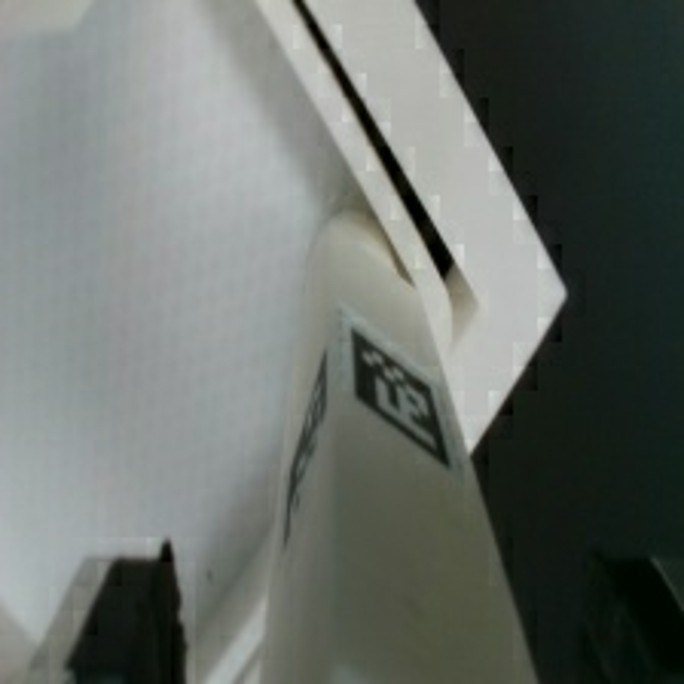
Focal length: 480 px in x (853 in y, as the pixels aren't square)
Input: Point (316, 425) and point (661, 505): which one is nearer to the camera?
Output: point (316, 425)
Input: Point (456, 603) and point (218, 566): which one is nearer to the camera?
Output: point (456, 603)
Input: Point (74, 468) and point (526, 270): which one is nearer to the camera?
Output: point (526, 270)
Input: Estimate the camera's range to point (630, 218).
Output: 18 centimetres
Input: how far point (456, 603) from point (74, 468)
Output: 17 centimetres
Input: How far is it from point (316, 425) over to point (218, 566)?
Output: 12 centimetres
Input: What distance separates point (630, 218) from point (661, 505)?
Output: 8 centimetres
